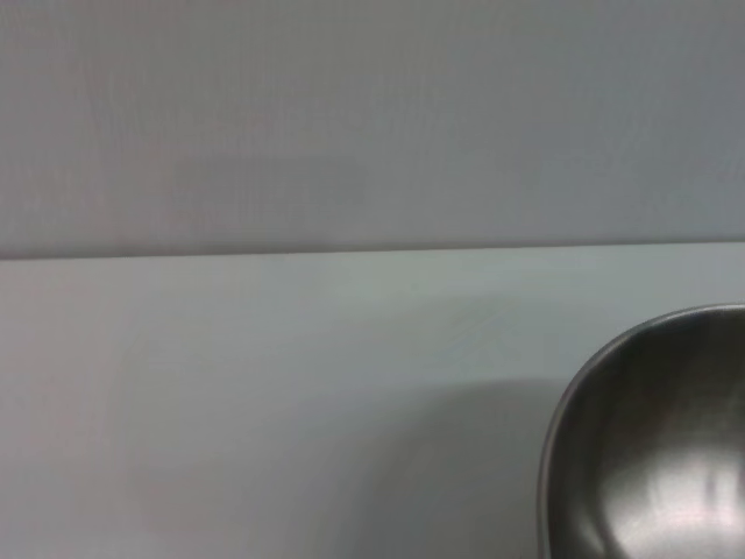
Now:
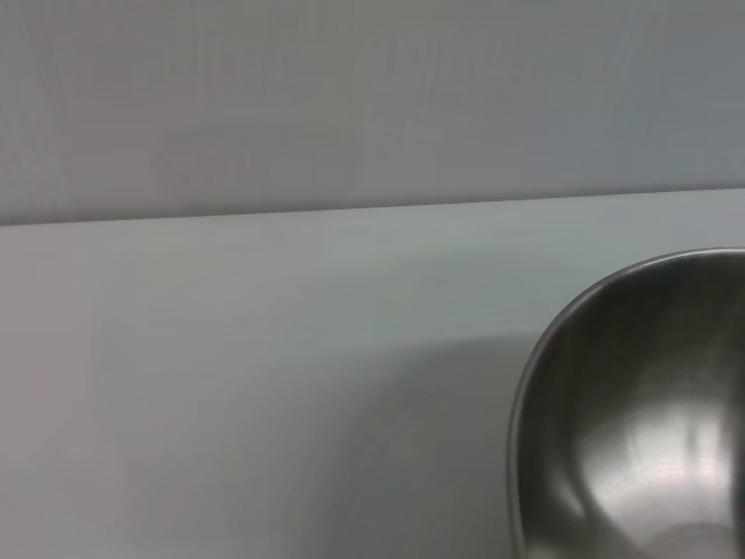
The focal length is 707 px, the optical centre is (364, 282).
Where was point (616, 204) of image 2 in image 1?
[635, 252]
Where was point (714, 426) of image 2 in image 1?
[732, 475]
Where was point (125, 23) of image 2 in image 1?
[176, 74]
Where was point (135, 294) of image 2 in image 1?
[171, 327]
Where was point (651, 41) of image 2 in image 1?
[672, 100]
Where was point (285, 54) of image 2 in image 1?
[324, 105]
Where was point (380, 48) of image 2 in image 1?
[413, 101]
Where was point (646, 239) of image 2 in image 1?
[665, 288]
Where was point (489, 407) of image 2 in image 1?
[511, 448]
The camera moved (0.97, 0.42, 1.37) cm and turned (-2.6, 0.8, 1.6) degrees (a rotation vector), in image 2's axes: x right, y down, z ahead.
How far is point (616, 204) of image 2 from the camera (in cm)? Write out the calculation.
Same point in image 1: (635, 252)
Lens distortion: small
With the camera's turn undone = (635, 252) rotated by (2.6, -0.8, -1.6) degrees = (623, 213)
Parallax in y = 213 - 204 = 9 px, too small to triangulate
Depth by eye ≈ 44.5 cm
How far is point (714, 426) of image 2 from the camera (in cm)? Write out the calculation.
Same point in image 1: (732, 475)
Lens distortion: small
With the camera's turn undone = (732, 475) rotated by (2.6, -0.8, -1.6) degrees = (720, 430)
Parallax in x = 720 - 714 = 6 px, too small to triangulate
Depth by eye ≈ 30.1 cm
